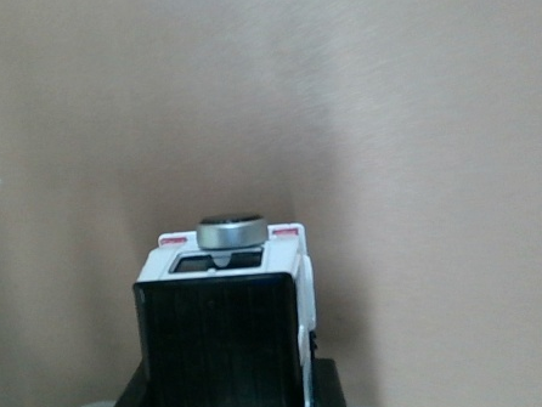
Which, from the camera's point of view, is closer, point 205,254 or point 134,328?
point 205,254

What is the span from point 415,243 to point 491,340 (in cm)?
5.4

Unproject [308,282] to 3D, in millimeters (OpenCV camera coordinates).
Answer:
(14, 30, 178)

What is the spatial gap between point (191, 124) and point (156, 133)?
14mm

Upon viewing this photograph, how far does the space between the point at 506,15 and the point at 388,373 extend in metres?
0.152

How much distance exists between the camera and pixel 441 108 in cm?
18.6

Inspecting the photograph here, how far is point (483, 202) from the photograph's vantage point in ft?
0.621

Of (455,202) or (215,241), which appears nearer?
(215,241)

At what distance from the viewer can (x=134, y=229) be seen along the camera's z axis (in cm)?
19.1

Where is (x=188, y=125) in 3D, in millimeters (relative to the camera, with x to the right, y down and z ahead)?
(-32, -31, 187)

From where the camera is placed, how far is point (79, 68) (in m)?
0.185

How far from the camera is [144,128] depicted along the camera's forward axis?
0.187 metres

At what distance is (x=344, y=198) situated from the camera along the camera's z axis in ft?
0.622

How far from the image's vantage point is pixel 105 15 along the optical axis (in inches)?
7.20

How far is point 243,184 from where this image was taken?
18.9cm

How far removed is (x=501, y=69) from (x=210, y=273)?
5.52 inches

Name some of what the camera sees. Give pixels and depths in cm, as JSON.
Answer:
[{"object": "jeep", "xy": [229, 357], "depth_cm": 12.7}]

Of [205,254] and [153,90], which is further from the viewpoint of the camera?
[153,90]
